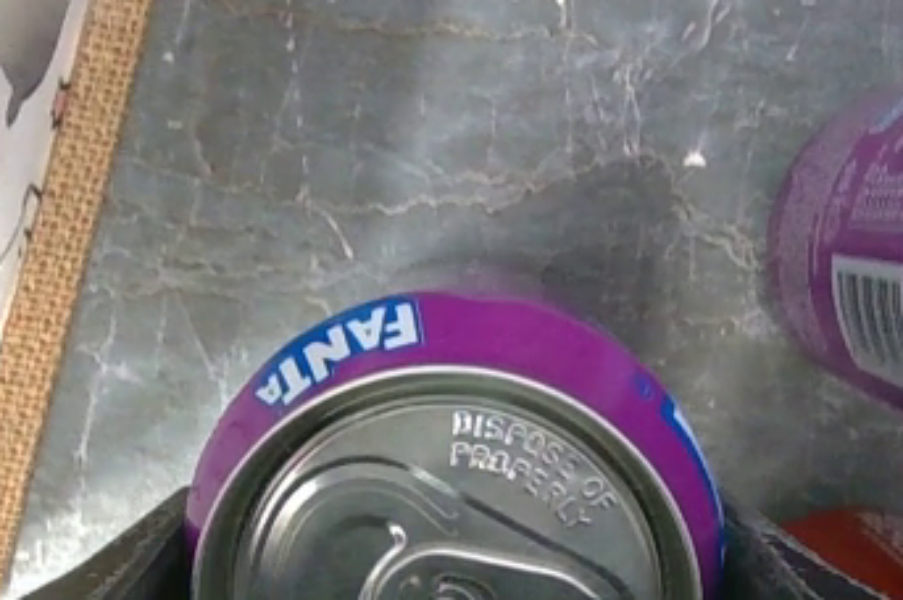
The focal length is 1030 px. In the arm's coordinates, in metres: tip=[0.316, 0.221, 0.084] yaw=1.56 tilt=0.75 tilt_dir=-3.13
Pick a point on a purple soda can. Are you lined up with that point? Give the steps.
Purple soda can: at (456, 517)
Going straight down, the gripper lands at: (458, 524)
Error right in the picture ≈ 0.001 m
Error up in the picture ≈ 0.010 m
Picture right, in the arm's axes = (cos(yaw), sin(yaw)) = (cos(1.56), sin(1.56)) = (0.011, 1.000)
Picture up, in the arm's axes = (-sin(yaw), cos(yaw)) = (-1.000, 0.011)
Move = error right * picture right + error up * picture up = 0.001 * (0.011, 1.000) + 0.010 * (-1.000, 0.011) = (-0.010, 0.001) m
Target = tip + move = (0.316, 0.221) + (-0.010, 0.001) = (0.306, 0.222) m
Length of the move = sqrt((-0.010)^2 + 0.001^2) = 0.010 m
Lined up (within 0.02 m)? 0.010 < 0.02, so yes
